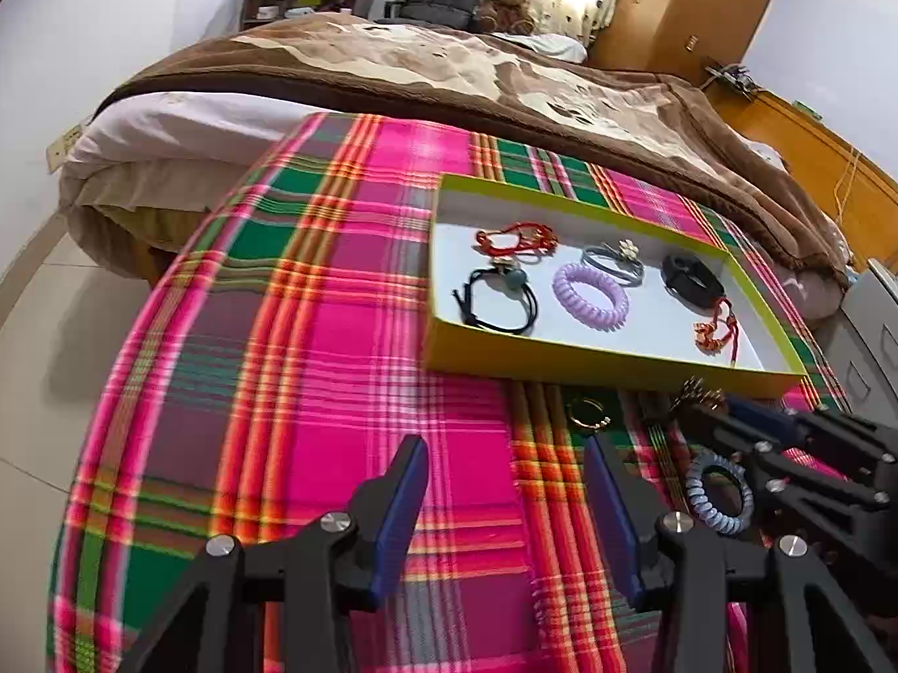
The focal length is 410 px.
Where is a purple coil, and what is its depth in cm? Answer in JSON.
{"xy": [600, 318], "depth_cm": 24.6}
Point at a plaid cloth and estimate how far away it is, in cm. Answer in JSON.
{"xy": [266, 384], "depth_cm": 15.7}
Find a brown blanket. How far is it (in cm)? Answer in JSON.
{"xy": [654, 128], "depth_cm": 116.0}
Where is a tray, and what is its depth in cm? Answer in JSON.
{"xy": [654, 342], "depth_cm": 25.8}
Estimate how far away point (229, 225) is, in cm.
20.7
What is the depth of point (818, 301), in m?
0.757
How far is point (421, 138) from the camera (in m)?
0.368
